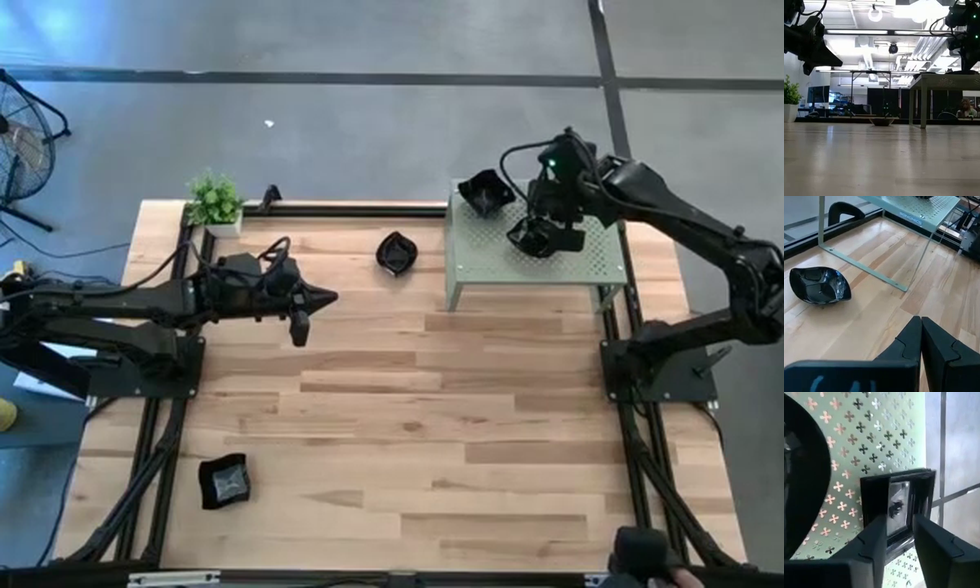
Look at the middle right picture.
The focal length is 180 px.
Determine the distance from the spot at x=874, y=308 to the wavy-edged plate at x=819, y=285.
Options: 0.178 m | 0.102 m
0.102 m
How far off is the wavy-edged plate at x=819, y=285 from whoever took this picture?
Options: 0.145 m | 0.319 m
0.319 m
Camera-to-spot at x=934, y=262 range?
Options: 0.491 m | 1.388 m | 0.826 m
0.491 m
